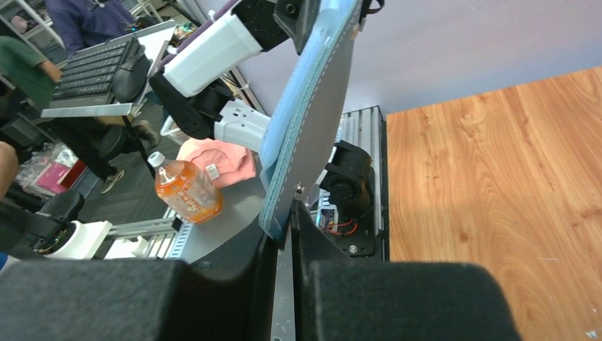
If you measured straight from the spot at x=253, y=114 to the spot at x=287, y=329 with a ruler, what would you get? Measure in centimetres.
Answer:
34.9 centimetres
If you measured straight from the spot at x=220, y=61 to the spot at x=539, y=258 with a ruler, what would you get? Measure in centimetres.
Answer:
49.9 centimetres
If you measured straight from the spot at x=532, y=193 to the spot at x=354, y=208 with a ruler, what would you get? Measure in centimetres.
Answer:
27.6 centimetres
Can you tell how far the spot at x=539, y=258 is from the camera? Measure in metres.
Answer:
0.429 metres
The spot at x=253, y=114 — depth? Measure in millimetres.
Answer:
507 millimetres
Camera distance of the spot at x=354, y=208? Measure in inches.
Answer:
21.7 inches
